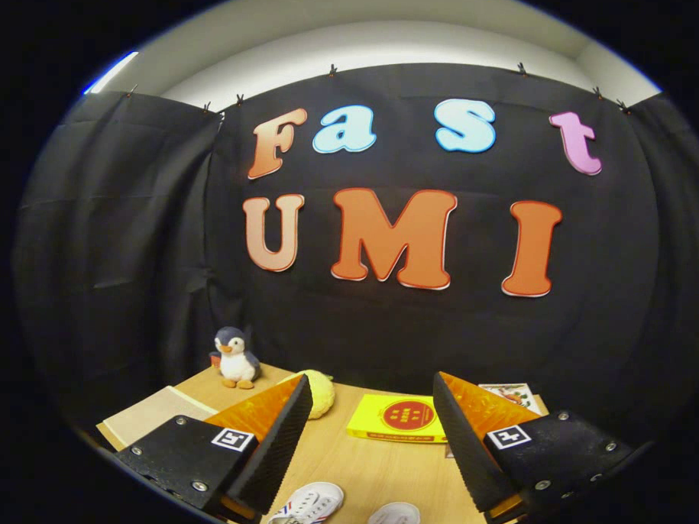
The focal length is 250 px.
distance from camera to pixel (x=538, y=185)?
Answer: 516 mm.
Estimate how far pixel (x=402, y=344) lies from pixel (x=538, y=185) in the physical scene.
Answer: 679 mm.
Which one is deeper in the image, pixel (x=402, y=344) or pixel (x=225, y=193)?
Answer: Pixel (x=225, y=193).
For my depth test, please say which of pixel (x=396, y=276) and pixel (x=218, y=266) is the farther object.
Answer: Pixel (x=218, y=266).
